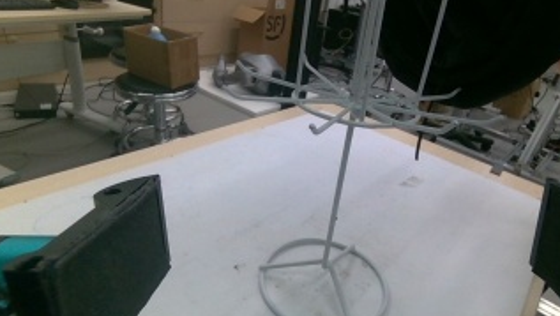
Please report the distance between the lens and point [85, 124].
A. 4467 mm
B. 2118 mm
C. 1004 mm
B. 2118 mm
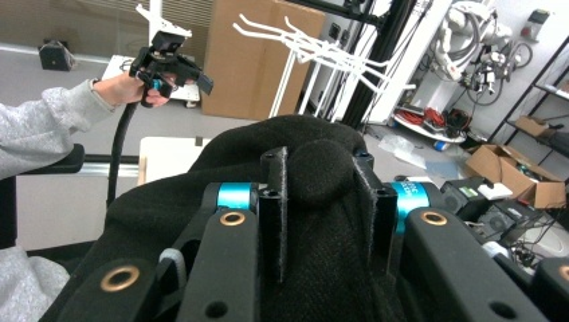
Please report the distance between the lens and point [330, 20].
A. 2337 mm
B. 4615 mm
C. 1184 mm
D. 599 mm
A. 2337 mm
